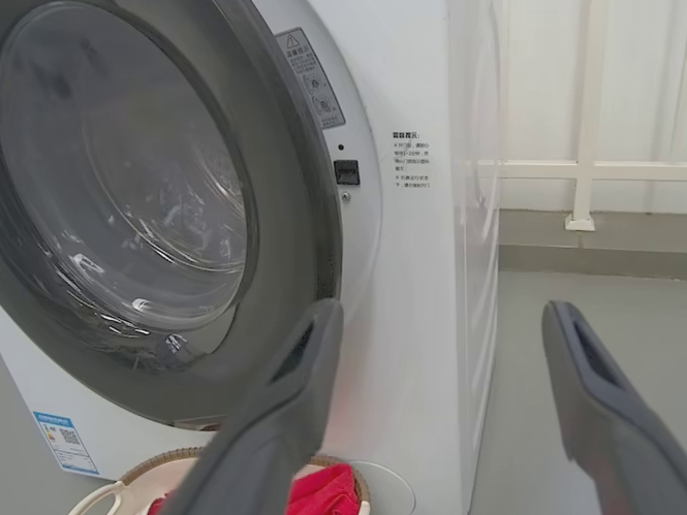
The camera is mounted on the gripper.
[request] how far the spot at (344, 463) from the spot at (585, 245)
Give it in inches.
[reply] Approximately 31.9 inches.
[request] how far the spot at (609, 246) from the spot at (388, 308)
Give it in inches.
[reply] Approximately 32.7 inches.
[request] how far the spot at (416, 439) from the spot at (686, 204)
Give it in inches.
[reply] Approximately 41.6 inches.
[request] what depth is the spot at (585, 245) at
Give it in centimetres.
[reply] Approximately 109.0 centimetres.
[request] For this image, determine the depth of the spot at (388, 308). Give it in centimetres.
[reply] Approximately 45.9 centimetres.
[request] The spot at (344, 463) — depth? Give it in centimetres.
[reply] Approximately 54.0 centimetres.
